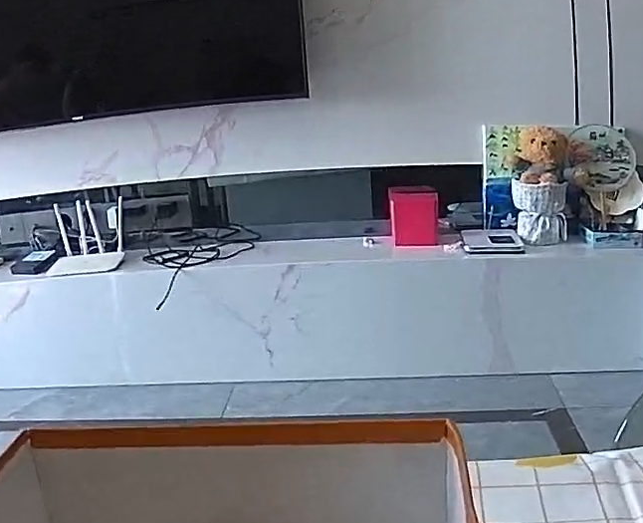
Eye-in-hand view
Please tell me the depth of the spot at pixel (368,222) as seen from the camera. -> 6.6 feet
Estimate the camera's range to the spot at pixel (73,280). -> 5.9 feet
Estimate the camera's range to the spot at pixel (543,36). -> 6.0 feet
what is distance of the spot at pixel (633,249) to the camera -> 5.6 feet
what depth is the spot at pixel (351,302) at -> 5.8 feet
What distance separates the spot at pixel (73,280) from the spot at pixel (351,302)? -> 2.3 feet
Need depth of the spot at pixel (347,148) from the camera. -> 6.3 feet
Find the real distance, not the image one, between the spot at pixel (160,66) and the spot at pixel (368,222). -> 2.2 feet
